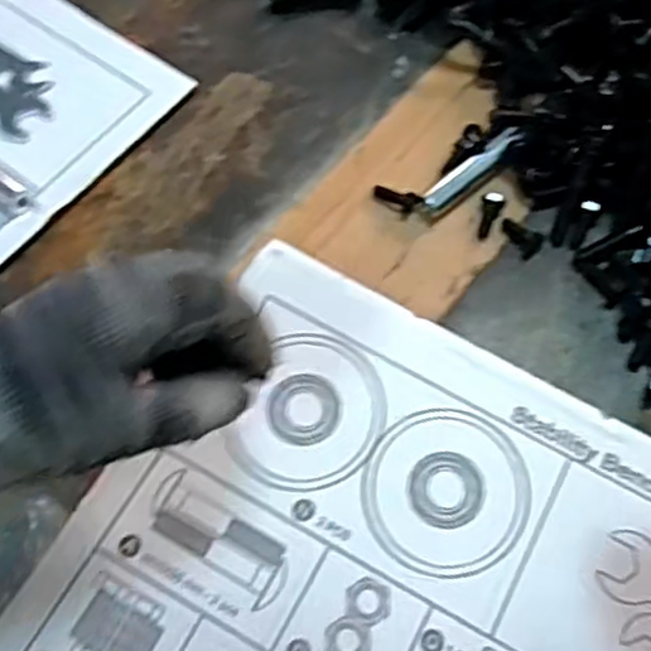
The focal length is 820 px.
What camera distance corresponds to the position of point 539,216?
455mm

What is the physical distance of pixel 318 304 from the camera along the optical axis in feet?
1.323

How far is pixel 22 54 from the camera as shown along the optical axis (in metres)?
0.505

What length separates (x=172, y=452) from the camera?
37.1 cm

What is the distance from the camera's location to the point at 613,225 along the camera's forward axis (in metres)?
0.448

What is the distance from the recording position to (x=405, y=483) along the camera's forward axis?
0.368 metres

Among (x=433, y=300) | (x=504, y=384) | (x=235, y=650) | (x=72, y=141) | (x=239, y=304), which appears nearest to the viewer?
(x=239, y=304)

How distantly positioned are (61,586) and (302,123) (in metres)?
0.283

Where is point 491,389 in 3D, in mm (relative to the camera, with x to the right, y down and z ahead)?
(79, 30, 386)

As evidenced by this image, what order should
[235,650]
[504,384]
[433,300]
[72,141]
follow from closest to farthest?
[235,650]
[504,384]
[433,300]
[72,141]

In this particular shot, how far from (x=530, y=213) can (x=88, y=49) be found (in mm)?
286

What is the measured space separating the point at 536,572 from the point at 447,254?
6.92 inches

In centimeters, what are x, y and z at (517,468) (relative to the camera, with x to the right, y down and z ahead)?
(8.8, 6.4, 37.0)

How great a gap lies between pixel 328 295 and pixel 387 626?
15.5 cm

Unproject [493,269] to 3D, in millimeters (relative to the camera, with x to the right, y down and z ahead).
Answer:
(93, -31, 444)

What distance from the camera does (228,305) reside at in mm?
283

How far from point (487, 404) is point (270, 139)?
208 millimetres

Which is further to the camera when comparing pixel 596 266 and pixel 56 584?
pixel 596 266

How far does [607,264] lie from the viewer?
0.439 meters

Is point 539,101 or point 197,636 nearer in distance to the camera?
point 197,636

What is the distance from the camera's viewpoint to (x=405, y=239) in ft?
1.484

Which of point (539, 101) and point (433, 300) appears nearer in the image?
point (433, 300)

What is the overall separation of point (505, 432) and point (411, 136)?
0.636ft
